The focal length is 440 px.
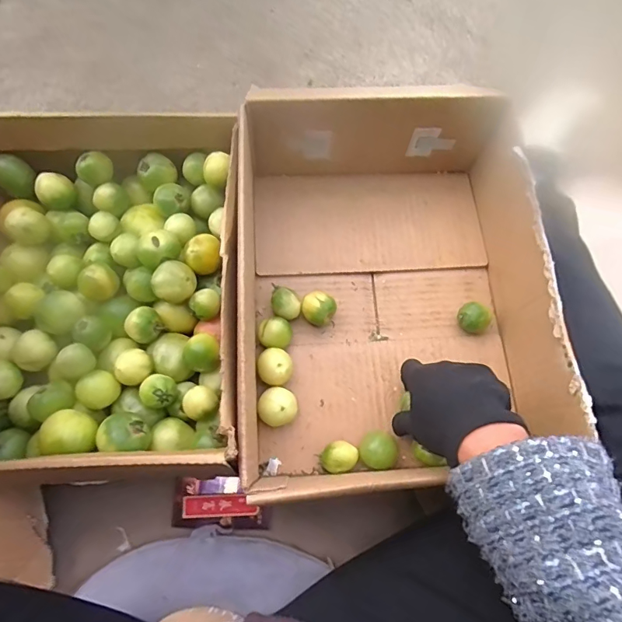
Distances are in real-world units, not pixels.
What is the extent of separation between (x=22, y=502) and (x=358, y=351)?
35.7 cm

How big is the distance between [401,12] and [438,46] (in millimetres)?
88

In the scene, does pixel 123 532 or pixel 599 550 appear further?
pixel 123 532

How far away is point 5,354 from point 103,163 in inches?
8.30

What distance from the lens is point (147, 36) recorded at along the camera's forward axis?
2.317ft

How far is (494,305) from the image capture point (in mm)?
488

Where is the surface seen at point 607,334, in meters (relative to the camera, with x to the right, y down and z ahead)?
(0.271, 0.022, 0.404)

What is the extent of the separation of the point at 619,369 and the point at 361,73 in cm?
56.4

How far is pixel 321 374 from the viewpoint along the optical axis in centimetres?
45.9

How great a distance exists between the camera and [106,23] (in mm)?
711

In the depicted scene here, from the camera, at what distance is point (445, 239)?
1.669 ft

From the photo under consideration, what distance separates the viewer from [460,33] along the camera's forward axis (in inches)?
29.13

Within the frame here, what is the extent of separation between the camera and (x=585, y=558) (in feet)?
0.798

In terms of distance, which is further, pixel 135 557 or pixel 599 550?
pixel 135 557

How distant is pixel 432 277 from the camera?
496 millimetres

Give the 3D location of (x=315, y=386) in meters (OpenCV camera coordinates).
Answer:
(0.004, 0.078, 0.455)

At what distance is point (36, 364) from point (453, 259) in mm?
440

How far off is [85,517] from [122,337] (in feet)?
0.628

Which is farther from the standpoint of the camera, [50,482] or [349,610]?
[50,482]

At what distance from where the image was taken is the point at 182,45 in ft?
2.284

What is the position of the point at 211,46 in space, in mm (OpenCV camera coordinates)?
(-157, -415, 695)

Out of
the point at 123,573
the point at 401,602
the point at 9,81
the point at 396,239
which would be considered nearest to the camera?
the point at 401,602

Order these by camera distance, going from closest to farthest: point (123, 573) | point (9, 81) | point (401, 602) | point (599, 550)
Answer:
point (599, 550)
point (401, 602)
point (123, 573)
point (9, 81)
